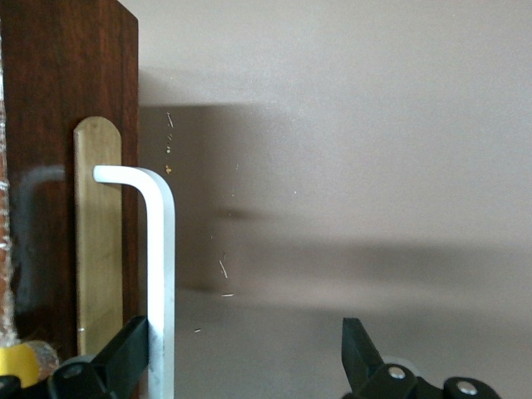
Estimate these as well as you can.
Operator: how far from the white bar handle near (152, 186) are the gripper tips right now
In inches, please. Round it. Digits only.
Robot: 3
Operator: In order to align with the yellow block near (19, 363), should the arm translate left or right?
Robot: left
